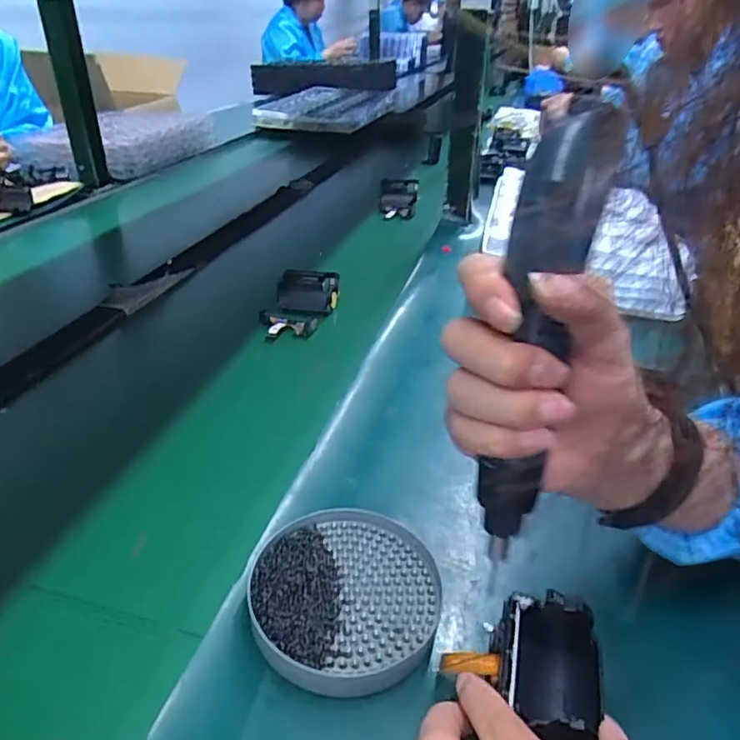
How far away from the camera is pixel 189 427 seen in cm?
54.6

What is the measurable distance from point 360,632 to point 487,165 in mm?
1047

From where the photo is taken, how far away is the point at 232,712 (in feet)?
0.984

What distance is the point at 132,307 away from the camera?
69.7 centimetres

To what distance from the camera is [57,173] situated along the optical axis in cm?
118.9

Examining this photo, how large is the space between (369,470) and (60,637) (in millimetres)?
225

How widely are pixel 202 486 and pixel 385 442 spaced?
0.159 metres

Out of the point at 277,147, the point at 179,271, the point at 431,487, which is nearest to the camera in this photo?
the point at 431,487

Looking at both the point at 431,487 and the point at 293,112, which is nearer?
the point at 431,487

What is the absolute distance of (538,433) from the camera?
25.7 cm

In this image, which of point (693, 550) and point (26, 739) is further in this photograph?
point (693, 550)

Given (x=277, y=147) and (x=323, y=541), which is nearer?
(x=323, y=541)

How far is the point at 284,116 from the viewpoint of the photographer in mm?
1563

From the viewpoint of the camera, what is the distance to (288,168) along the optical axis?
150.5cm

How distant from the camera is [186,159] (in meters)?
1.334

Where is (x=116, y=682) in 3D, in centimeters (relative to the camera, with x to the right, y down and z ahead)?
(-13.9, 17.2, 32.0)

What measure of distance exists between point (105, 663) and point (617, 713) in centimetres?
29.0

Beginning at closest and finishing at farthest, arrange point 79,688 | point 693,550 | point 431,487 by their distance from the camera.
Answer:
point 79,688
point 693,550
point 431,487

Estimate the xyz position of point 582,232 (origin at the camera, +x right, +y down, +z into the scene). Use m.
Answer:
(0.095, -0.062, 0.261)

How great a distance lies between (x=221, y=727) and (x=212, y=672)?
27mm

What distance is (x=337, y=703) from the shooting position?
0.309 m

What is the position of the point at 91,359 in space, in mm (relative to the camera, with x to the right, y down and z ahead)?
(-302, -11, 633)

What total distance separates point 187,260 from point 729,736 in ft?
2.438
